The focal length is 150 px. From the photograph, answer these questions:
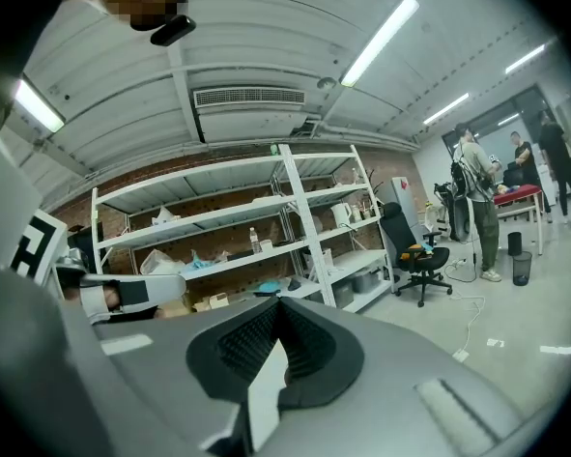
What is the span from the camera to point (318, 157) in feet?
4.594

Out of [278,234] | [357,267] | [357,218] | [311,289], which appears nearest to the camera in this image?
[311,289]

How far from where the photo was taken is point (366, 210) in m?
1.582

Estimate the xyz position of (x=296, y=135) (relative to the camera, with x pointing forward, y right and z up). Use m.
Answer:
(1.981, 0.172, 1.408)

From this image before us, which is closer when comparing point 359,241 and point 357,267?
point 357,267

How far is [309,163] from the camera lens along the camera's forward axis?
61.98 inches

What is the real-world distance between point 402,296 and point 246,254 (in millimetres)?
1767

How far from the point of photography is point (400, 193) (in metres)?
1.838

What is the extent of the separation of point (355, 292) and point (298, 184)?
4.483 feet

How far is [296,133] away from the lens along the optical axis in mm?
1981

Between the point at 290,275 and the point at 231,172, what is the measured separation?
4.521 ft

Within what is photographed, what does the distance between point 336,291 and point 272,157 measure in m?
1.426

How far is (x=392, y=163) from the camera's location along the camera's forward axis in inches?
109.13

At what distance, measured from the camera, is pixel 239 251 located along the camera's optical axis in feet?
5.427

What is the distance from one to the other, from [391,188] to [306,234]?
5.451ft

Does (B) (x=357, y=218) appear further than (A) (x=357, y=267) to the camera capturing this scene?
Yes

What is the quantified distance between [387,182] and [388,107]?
1505 mm

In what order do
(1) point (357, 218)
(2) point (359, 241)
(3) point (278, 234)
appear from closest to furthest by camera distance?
(1) point (357, 218)
(3) point (278, 234)
(2) point (359, 241)

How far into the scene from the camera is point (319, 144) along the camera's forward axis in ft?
7.341

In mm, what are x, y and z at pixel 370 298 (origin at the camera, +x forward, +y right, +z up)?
(1367, 917, -748)

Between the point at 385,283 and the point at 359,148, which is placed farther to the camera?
the point at 359,148

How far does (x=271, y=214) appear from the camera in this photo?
174.0 centimetres

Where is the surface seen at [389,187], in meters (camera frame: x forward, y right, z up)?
(1.886, 1.568, 0.598)
